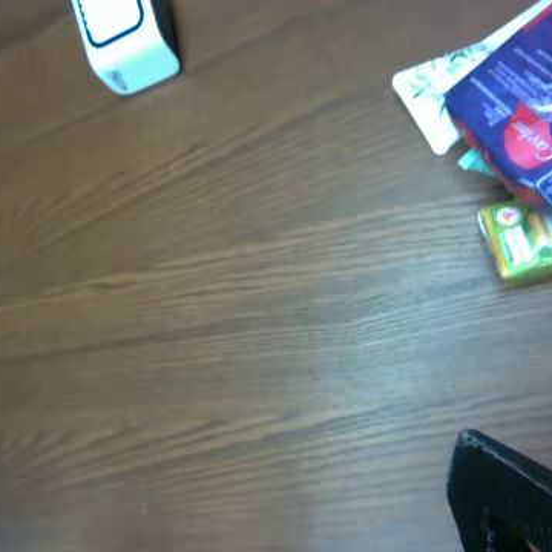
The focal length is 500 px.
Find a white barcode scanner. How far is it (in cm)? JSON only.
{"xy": [126, 28], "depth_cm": 51.9}
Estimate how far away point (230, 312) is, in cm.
48.3
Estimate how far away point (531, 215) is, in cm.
34.1
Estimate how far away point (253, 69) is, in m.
0.52
